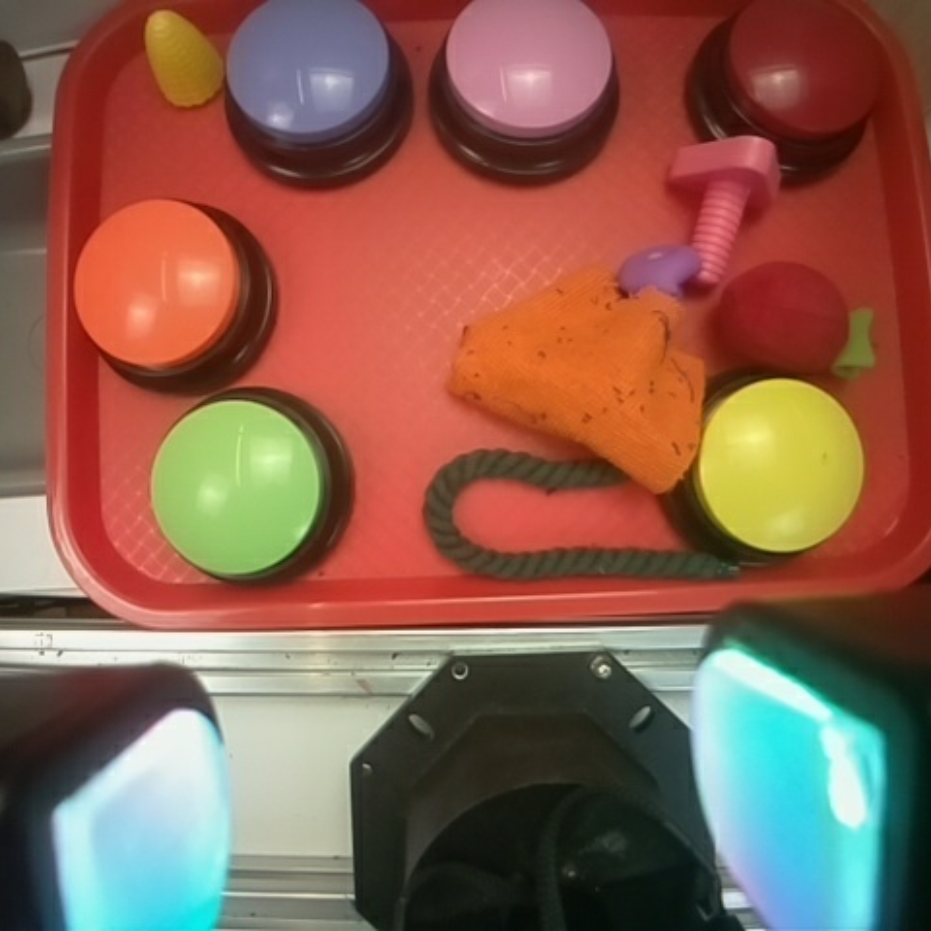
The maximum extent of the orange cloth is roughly 0.098 m.
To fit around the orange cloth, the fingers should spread 0.066 m.
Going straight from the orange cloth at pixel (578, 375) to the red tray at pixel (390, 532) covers 0.108 m.
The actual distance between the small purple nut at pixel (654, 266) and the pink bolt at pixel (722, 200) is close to 0.045 m.
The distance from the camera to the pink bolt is 0.272 m.
